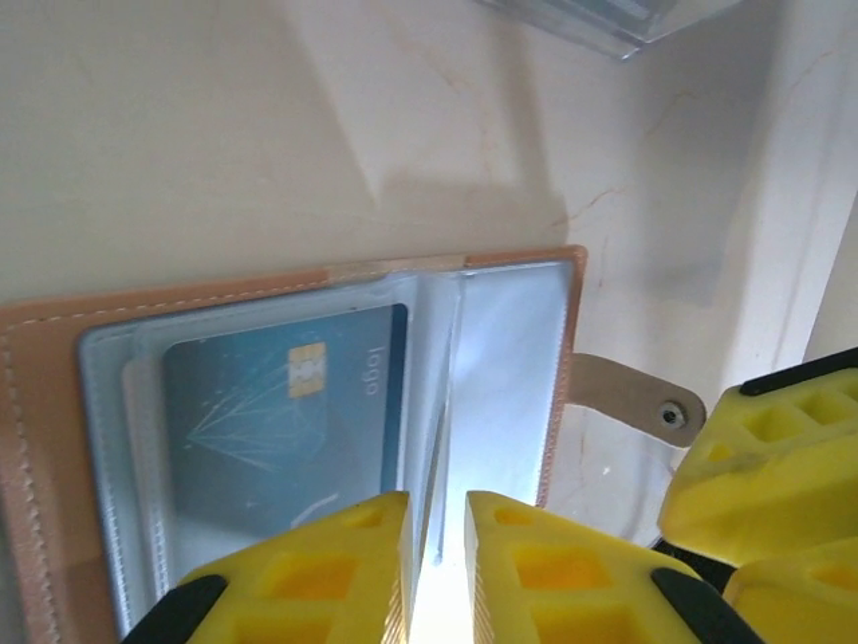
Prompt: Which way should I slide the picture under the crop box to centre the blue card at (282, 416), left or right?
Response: right

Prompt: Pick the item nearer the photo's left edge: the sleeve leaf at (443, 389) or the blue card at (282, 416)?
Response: the blue card

